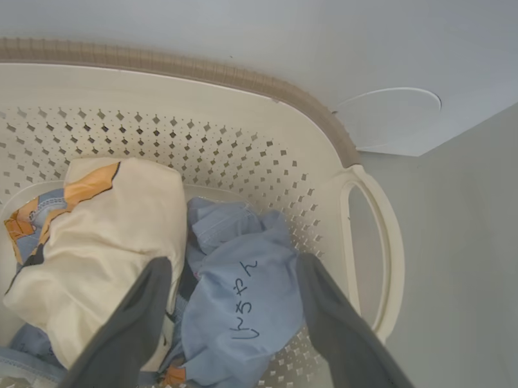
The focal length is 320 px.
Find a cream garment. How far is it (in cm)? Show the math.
Location: (121, 229)
Edge pixels: (59, 361), (157, 164)
Span in pixels = √((157 - 59)² + (361 - 164)²) = 220 px
Physical span ≈ 15.0 cm
Distance = focal length · physical span / span in pixels = 320 · 15.0 / 220 = 21.8 cm
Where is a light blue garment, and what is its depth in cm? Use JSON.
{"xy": [241, 322], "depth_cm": 20.1}
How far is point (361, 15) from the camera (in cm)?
18.1
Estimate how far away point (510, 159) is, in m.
0.478
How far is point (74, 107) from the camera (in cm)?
21.2
